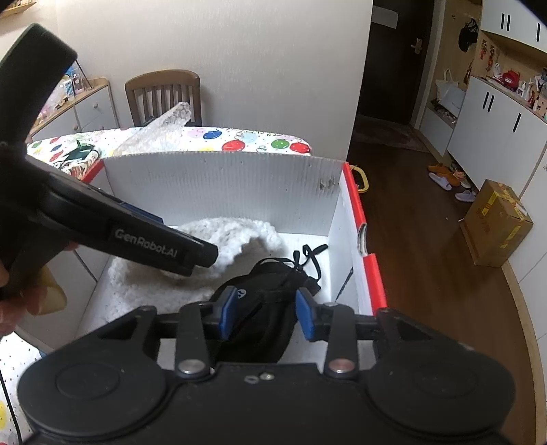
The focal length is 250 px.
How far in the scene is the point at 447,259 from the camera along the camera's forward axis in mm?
1202

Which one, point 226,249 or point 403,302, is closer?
point 226,249

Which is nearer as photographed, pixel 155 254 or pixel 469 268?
pixel 155 254

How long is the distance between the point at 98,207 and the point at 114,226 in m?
0.011

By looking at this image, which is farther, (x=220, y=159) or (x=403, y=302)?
(x=403, y=302)

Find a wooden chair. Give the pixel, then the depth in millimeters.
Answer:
[164,92], 1038 millimeters

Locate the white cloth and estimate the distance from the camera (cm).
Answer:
[236, 240], 23.3 cm

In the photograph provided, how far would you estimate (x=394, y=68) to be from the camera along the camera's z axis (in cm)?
201.4

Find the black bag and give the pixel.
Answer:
(263, 308)

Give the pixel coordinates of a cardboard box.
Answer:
[496,219]

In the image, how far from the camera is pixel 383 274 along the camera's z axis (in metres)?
1.135

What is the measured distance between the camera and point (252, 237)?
23.8 centimetres

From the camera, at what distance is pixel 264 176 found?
0.831ft

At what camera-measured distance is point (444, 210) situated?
1.503m

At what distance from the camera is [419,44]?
1740mm

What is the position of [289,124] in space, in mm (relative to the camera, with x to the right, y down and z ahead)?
(104, -530, 1159)

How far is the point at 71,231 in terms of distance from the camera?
0.077m

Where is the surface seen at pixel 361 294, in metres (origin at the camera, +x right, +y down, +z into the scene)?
(0.061, 0.039, 0.156)

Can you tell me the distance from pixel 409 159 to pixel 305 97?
4.668 feet

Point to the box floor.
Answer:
[301, 346]

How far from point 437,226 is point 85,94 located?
7.027ft

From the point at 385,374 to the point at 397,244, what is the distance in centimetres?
140.1
